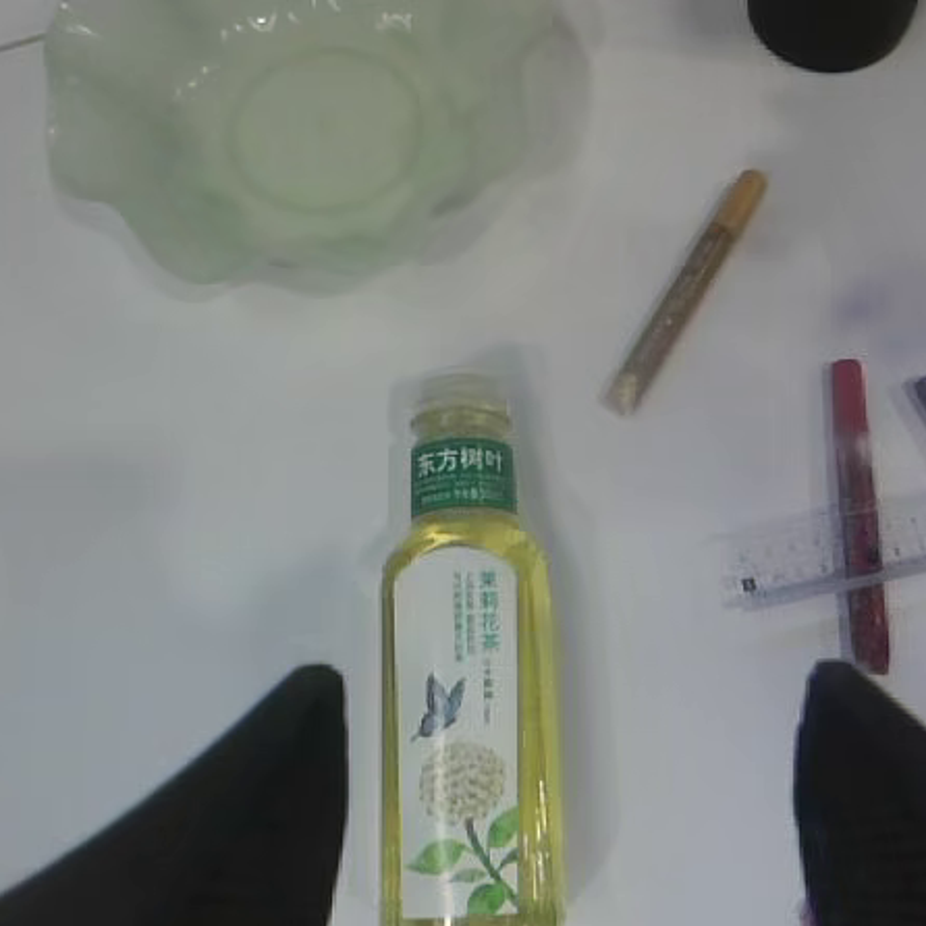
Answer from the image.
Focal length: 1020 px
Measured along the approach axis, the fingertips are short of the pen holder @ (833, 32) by 0.413 meters.
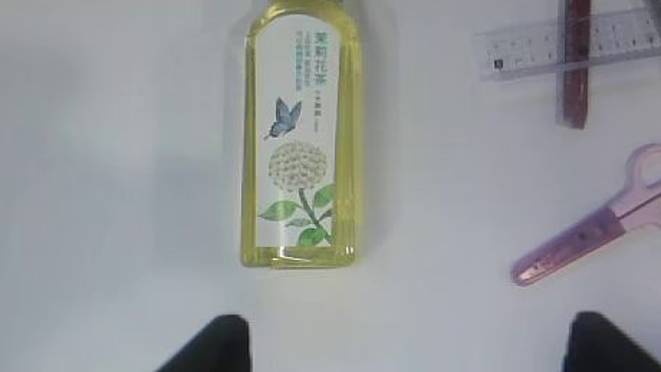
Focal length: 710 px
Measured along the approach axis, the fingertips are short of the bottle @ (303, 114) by 0.239 meters.
